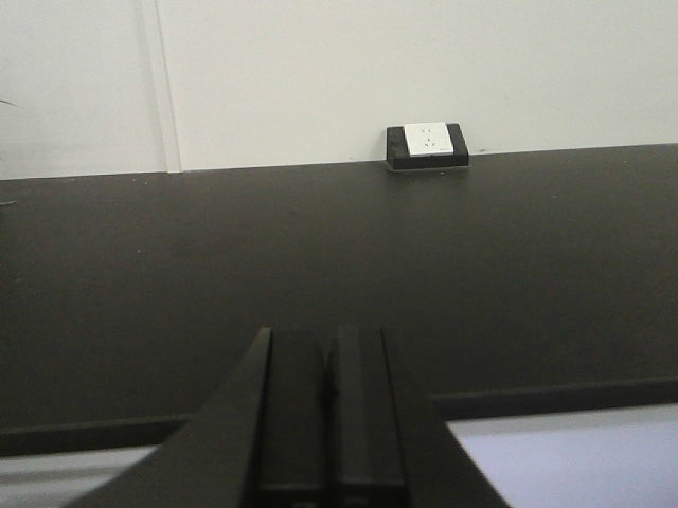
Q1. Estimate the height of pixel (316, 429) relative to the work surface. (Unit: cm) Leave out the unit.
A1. 18.8

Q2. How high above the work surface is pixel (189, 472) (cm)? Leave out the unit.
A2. 19.4

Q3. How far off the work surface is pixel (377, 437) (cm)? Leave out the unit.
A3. 19.0

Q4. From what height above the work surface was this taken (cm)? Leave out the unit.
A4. 24.9

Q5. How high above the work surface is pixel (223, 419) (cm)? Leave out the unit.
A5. 19.2

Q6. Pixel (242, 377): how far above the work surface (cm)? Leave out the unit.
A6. 19.0

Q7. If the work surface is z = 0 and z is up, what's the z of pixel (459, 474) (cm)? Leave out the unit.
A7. 19.1

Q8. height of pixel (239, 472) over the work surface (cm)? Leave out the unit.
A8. 19.5

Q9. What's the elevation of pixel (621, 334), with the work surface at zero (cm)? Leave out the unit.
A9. 0.0

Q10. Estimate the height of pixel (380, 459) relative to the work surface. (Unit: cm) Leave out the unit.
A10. 19.1

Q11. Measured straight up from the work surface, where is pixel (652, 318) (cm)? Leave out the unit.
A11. 0.0

